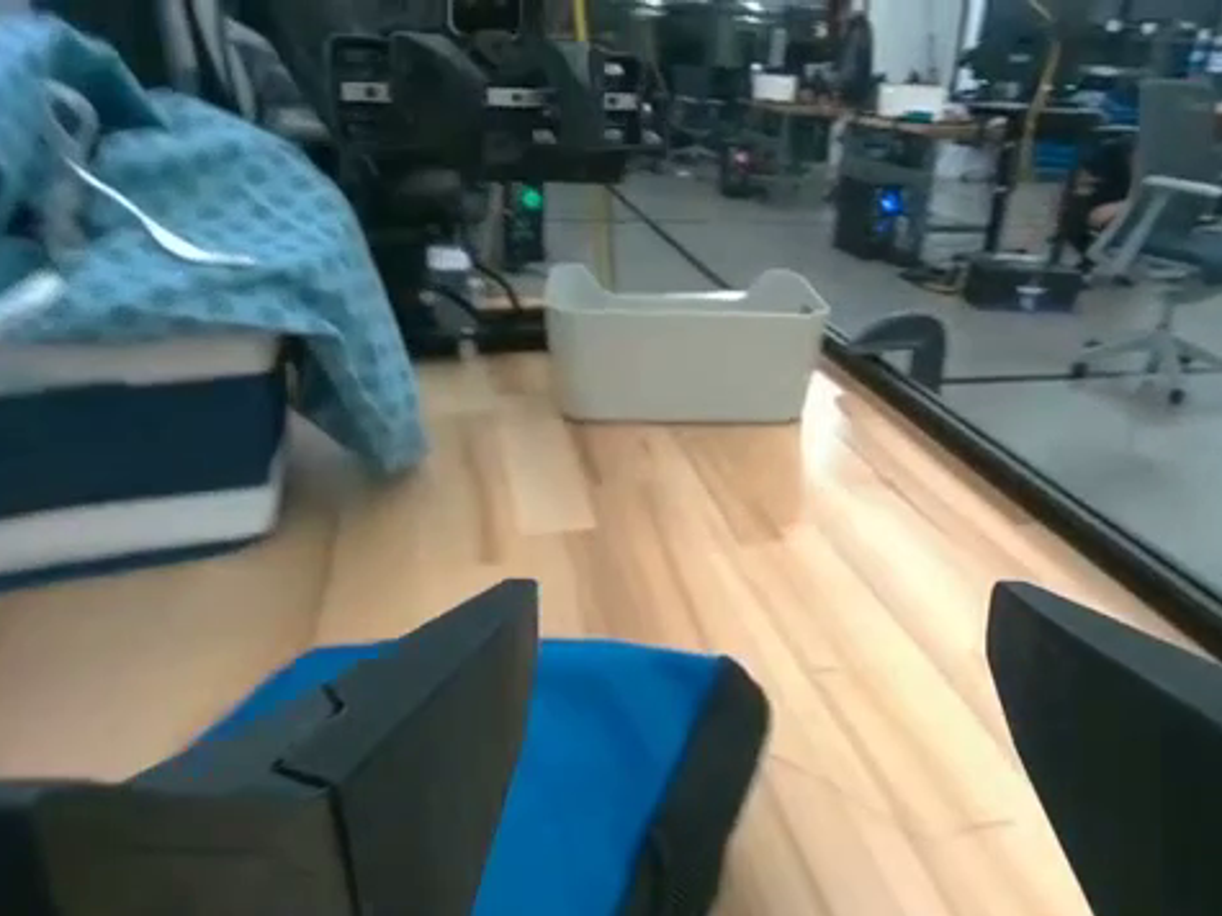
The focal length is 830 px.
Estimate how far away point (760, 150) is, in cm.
540.6
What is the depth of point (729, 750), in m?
0.23
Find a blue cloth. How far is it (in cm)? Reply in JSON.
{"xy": [219, 178], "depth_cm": 37.3}
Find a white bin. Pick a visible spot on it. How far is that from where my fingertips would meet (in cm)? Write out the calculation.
Where the fingertips would meet: at (781, 611), depth ≈ 10.9 cm
White bin: at (683, 358), depth ≈ 56.3 cm
Forward = object depth − fingertip depth = 56.3 − 10.9 = 45.4 cm
Right of the fingertips ≈ -2.3 cm
Down from the fingertips ≈ -9.4 cm
Distance = √(forward² + right² + down²) = √(45.4² + (-2.3)² + (-9.4)²) = 46.4 cm
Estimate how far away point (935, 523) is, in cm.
47.6
